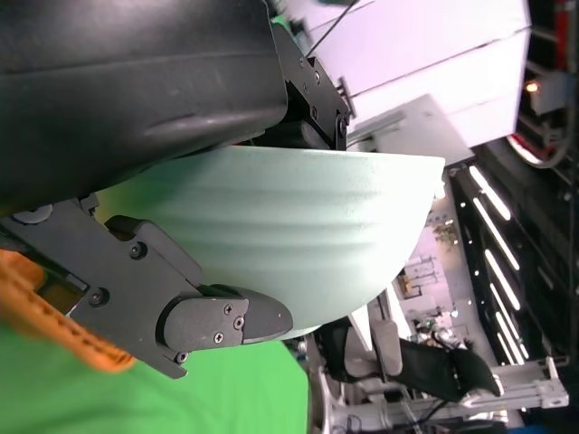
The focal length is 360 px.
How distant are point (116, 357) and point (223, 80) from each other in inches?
10.16

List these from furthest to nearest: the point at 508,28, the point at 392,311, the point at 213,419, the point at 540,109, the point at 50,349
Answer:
the point at 540,109 > the point at 392,311 > the point at 508,28 > the point at 213,419 > the point at 50,349

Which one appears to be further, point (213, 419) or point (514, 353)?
point (514, 353)

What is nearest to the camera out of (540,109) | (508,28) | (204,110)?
(204,110)

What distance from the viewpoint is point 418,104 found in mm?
1342

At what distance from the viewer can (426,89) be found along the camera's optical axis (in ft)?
5.890

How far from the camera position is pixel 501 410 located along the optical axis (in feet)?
6.911

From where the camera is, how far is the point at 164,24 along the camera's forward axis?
0.249ft

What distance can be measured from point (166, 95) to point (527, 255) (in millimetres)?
6149

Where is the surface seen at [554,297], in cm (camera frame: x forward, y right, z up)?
(501.0, 370.7, -114.8)

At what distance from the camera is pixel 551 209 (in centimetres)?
436.9

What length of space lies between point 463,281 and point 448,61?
176.67 inches

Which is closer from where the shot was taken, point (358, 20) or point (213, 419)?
point (213, 419)

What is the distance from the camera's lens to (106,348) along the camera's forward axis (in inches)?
10.52

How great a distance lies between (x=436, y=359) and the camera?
191.9 cm

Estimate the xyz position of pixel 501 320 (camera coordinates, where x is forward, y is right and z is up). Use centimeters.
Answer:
(530.5, 312.0, -155.5)

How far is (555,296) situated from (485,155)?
7.293 ft

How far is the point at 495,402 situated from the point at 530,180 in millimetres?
3731

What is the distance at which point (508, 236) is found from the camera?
16.904 ft

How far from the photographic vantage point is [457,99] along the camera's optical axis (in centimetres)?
185.1

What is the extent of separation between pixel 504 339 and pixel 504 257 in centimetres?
125.2

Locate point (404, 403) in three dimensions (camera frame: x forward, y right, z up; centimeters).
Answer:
(222.8, 69.4, -118.0)
